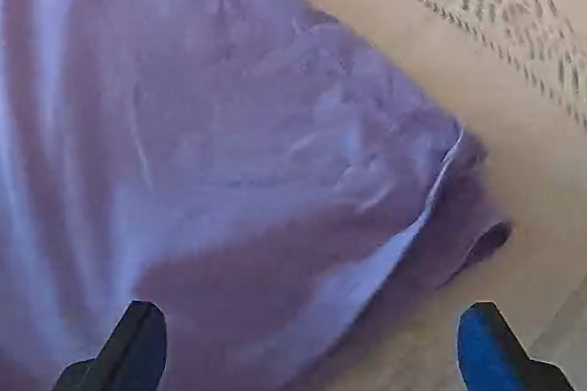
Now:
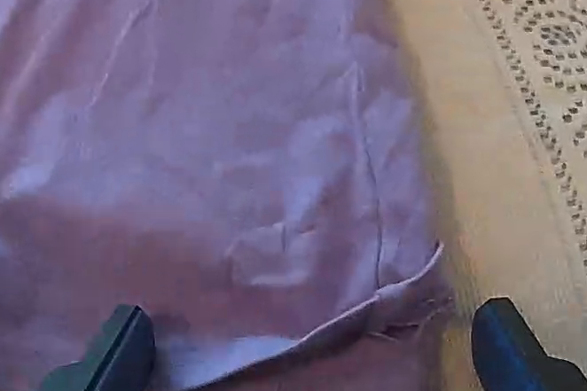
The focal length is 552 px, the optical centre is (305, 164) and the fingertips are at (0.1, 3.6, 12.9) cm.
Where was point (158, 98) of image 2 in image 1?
[202, 146]
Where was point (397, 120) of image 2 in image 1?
[376, 63]
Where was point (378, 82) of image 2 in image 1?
[347, 46]
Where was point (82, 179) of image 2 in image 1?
[191, 226]
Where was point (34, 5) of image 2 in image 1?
[34, 138]
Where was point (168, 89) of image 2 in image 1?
[205, 136]
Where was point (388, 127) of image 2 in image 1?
[373, 71]
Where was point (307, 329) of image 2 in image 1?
[416, 215]
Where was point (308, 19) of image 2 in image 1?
[267, 37]
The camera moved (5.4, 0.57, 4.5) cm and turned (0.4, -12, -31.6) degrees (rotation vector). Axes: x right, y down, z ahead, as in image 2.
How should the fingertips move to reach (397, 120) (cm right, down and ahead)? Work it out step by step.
Match in image 1: (376, 63)
Lens distortion: small
Without the rotation = (376, 63) rotated by (-0.4, 12, 31.6) degrees = (538, 149)
Disparity in x = 538 - 397 = 141 px
Pixels from centre = 538 - 305 = 233 px
Depth = (focal length · move right - pixels from centre · move ahead) / disparity = (552 · 5.4 - 233 · 4.5) / 141 = (2980.8 - 1048.5) / 141 = 1932.3 / 141 = 13.7 cm
Right of the camera = (x - centre x) · depth / focal length = (397 - 305) · 13.7 / 552 = 2.3 cm
Down from the camera = (y - centre y) · depth / focal length = (120 - 164) · 13.7 / 552 = -1.1 cm
From the fingertips = (right, down, depth) - fingertips = (2.3, -1.1, 13.7) - (0.1, 3.6, 12.9) = (2.2, -4.7, 0.8) cm
Between the fingers? no
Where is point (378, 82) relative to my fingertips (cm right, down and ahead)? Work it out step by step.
Match in image 1: (347, 46)
Lens distortion: small
Without the rotation = (347, 46) rotated by (-0.4, 12, 31.6) degrees = (519, 118)
Disparity in x = 519 - 378 = 141 px
Pixels from centre = 519 - 305 = 214 px
Depth = (focal length · move right - pixels from centre · move ahead) / disparity = (552 · 5.4 - 214 · 4.5) / 141 = (2980.8 - 963) / 141 = 2017.8 / 141 = 14.3 cm
Right of the camera = (x - centre x) · depth / focal length = (378 - 305) · 14.3 / 552 = 1.9 cm
Down from the camera = (y - centre y) · depth / focal length = (82 - 164) · 14.3 / 552 = -2.1 cm
From the fingertips = (right, down, depth) - fingertips = (1.9, -2.1, 14.3) - (0.1, 3.6, 12.9) = (1.8, -5.7, 1.4) cm
Between the fingers? no
